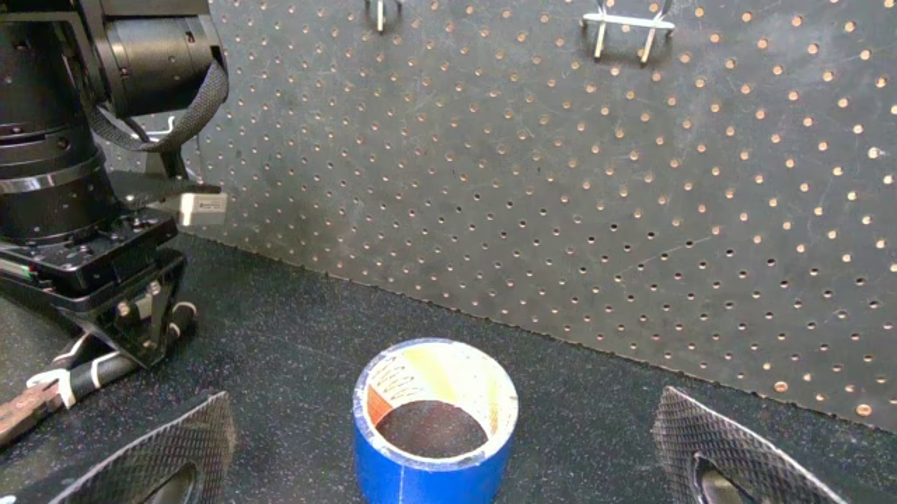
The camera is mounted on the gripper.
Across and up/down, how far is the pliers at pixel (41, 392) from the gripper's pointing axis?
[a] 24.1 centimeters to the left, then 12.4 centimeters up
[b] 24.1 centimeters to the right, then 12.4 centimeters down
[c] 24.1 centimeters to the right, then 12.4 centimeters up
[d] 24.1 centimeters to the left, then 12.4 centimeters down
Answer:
[d] 24.1 centimeters to the left, then 12.4 centimeters down
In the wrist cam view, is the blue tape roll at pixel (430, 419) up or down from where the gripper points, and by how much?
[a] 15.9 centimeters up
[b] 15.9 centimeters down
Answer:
[b] 15.9 centimeters down
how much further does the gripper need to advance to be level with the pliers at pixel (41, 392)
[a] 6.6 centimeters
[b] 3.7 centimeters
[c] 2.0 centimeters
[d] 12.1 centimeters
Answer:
[d] 12.1 centimeters
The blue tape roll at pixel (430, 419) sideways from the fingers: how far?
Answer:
1.2 centimeters to the left
